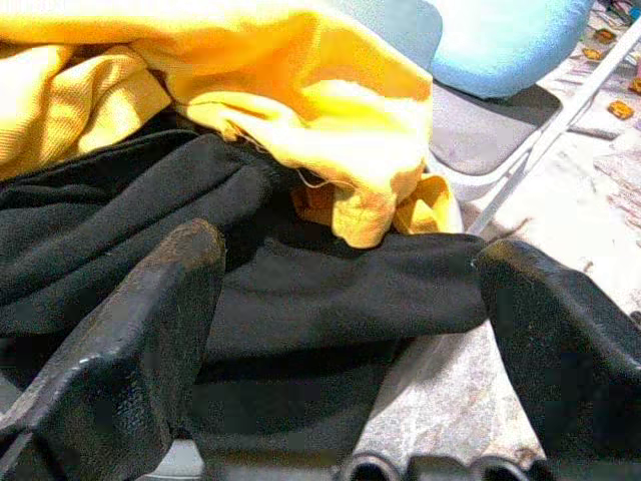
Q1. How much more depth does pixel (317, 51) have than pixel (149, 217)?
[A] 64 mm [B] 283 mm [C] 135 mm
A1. A

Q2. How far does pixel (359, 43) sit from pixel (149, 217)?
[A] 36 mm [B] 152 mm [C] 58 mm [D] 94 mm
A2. B

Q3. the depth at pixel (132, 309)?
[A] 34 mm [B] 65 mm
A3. B

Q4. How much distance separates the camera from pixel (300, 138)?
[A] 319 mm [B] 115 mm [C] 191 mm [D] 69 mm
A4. C

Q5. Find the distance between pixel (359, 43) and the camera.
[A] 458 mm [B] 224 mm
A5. B

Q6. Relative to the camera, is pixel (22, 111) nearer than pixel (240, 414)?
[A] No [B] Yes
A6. B

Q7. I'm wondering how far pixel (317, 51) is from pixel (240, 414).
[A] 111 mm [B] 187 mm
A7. B

